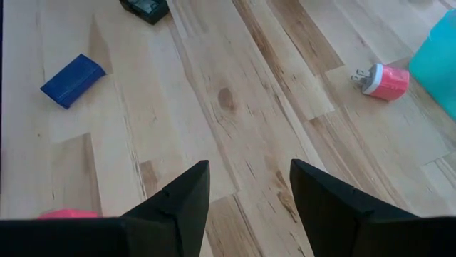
Robot gripper question: is the small red-and-white plug-like block at pixel (385, 81) within 38 centimeters of the fingertips in a straight line? Yes or no? -> Yes
Moving the blue block at pixel (78, 76) toward the small red-and-white plug-like block at pixel (385, 81): is that a move to the left or to the right in this view? -> Right
